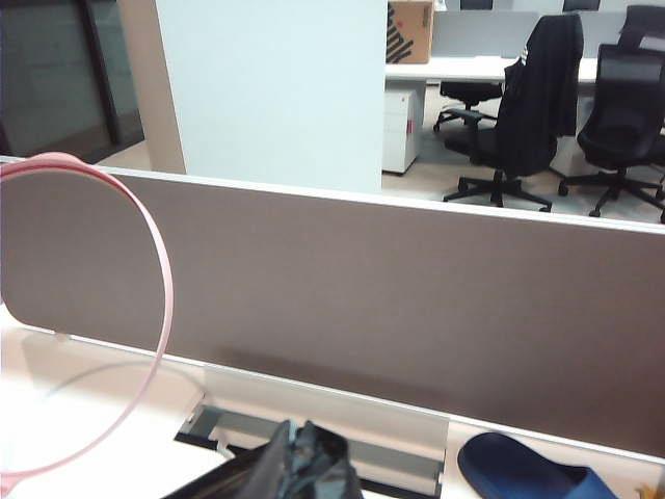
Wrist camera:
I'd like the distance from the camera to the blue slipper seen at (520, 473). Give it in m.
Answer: ~0.588 m
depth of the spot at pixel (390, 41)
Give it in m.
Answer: ~3.579 m
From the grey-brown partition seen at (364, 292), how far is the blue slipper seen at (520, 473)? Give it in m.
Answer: ~0.293 m
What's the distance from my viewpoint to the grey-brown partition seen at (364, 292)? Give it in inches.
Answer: ~24.1 in
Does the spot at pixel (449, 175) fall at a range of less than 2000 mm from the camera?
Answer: No
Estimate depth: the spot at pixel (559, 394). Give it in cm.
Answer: ~61.0 cm
